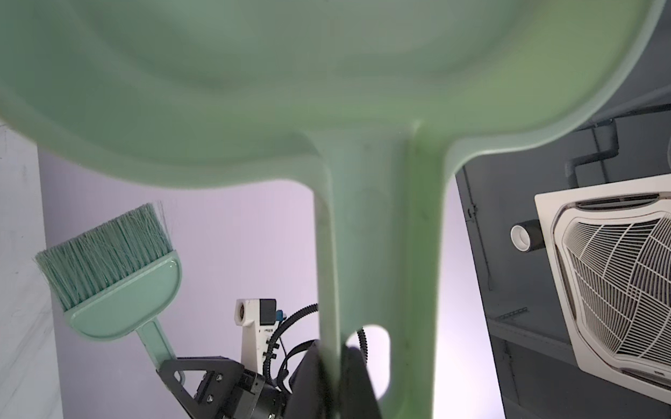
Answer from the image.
<question>Going by depth from the camera, is point <507, 22> the nearer one relative to point <505, 149>? Reply YES or NO.</question>
<answer>NO.</answer>
<question>Answer this for the image: point <381, 184> closer to the camera than point <265, 350>? Reply YES or NO.</question>
<answer>YES.</answer>
<question>How far away from the viewer does point <84, 352> sit? Answer in metres. Tell me briefly.</question>
<answer>Somewhere near 0.769 m.</answer>
